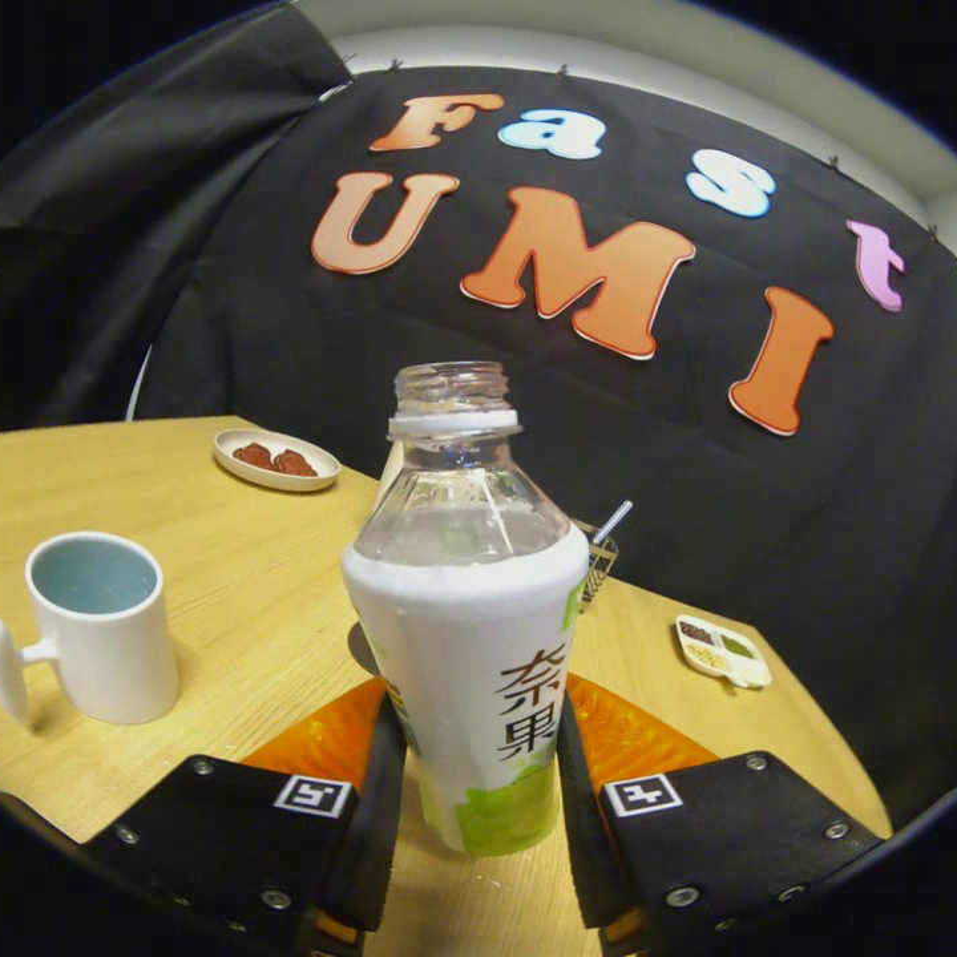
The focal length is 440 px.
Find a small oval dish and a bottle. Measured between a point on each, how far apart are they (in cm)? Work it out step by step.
Small oval dish: pixel (277, 460), depth ≈ 55.6 cm
Bottle: pixel (471, 625), depth ≈ 8.1 cm
Offset in the image plane ≈ 29.4 cm
Depth offset = 55.6 - 8.1 = 47.5 cm
Distance = sqrt(offset in the image plane^2 + depth offset^2) = sqrt(29.4^2 + 47.5^2) = 55.9 cm
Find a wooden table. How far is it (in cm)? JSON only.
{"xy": [206, 637], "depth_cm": 23.4}
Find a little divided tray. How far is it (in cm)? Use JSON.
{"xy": [722, 649], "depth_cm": 47.0}
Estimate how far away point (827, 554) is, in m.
0.65
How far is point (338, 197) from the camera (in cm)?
70.0
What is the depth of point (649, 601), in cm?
59.3
